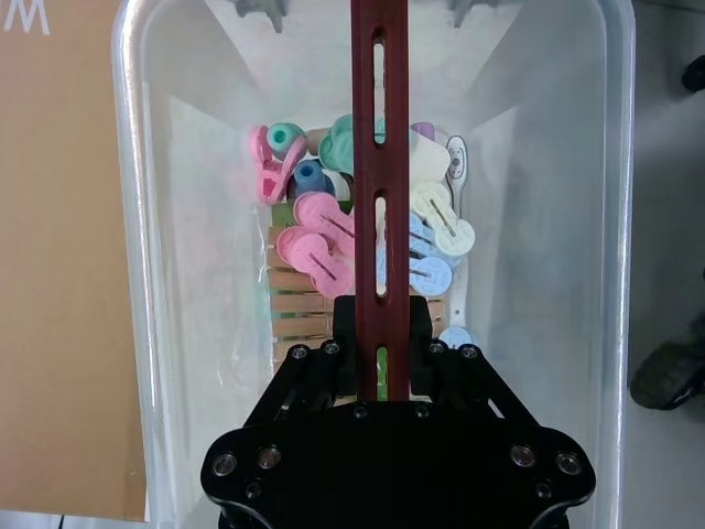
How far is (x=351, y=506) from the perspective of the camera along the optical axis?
99 millimetres

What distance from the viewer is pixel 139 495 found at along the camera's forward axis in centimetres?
44.5

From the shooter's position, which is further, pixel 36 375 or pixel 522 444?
pixel 36 375

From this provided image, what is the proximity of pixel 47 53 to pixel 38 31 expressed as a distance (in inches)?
0.85

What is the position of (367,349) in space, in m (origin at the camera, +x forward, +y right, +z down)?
(0.158, 0.006, 0.031)

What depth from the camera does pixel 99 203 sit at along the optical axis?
0.421m

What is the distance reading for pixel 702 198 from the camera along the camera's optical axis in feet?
3.268

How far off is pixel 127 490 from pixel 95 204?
29.6 cm

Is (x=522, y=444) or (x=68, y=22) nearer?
(x=522, y=444)

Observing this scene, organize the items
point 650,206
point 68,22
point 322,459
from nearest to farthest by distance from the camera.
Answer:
point 322,459 → point 68,22 → point 650,206

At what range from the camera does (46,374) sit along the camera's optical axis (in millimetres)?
435

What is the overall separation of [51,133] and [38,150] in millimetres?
21

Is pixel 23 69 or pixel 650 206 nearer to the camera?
pixel 23 69

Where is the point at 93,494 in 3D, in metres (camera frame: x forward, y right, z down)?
(0.446, -0.268, 0.239)

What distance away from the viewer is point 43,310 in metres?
0.430

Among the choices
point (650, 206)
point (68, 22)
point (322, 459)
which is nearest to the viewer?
point (322, 459)

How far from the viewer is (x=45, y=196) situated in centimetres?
42.1

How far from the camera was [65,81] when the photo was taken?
413 millimetres

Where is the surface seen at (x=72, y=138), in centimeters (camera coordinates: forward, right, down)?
(41.7, -27.1, -12.4)

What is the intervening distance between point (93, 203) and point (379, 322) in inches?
15.04

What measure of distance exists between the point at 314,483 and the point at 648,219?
116.4cm

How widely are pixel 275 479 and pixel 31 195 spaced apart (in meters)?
0.449

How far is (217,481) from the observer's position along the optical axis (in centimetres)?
10.5
